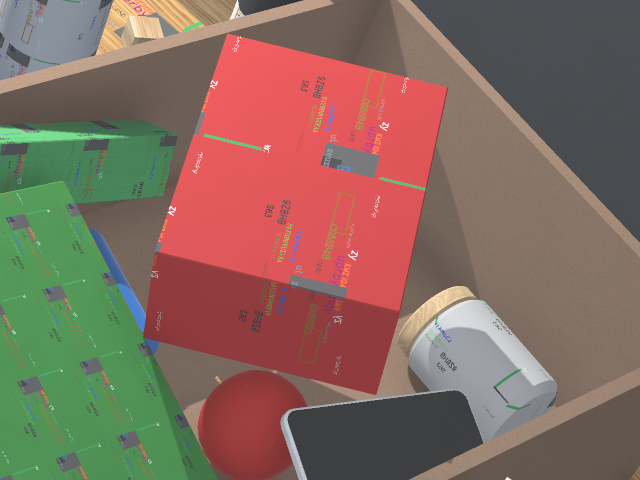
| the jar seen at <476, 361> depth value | 4.8 ft |
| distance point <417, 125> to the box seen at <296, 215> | 0.4 ft |
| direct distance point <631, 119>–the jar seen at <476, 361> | 1.4 ft |
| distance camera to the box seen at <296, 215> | 4.2 ft |
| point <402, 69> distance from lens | 5.1 ft |
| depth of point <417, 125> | 4.4 ft |
